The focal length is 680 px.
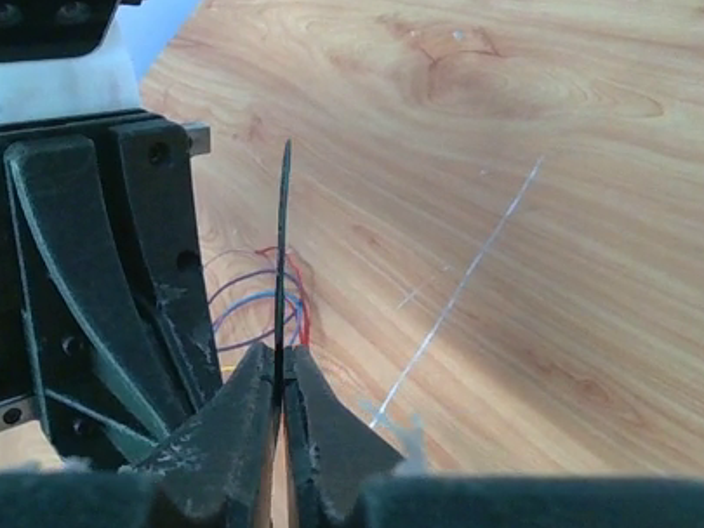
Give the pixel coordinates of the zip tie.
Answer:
[280, 275]

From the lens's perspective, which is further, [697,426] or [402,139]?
[402,139]

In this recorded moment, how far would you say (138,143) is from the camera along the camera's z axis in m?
0.183

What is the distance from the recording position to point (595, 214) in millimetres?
289

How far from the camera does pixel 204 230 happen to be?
47.9 cm

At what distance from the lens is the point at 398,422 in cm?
29.5

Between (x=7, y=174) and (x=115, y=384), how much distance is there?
6.6 cm

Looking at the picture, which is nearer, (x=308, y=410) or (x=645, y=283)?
(x=308, y=410)

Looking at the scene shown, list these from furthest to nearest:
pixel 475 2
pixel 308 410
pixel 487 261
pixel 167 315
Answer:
pixel 475 2
pixel 487 261
pixel 167 315
pixel 308 410

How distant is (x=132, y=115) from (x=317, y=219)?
0.703 feet

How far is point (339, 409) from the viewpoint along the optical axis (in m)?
0.104

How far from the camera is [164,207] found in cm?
18.8

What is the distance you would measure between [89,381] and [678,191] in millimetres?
226

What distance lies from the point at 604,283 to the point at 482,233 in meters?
0.065

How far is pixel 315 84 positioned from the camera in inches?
19.06

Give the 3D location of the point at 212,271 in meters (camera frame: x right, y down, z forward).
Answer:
(-0.093, 0.005, 0.444)

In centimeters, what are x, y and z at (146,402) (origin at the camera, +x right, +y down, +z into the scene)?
(-5.3, 3.6, 17.1)

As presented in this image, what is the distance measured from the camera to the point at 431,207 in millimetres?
349
